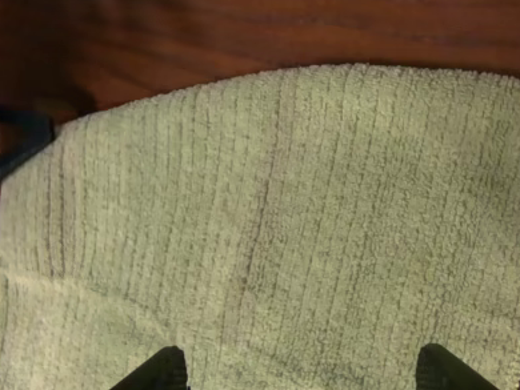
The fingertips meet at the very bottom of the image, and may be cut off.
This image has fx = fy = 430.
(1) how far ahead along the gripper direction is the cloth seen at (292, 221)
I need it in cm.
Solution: 11.9 centimeters
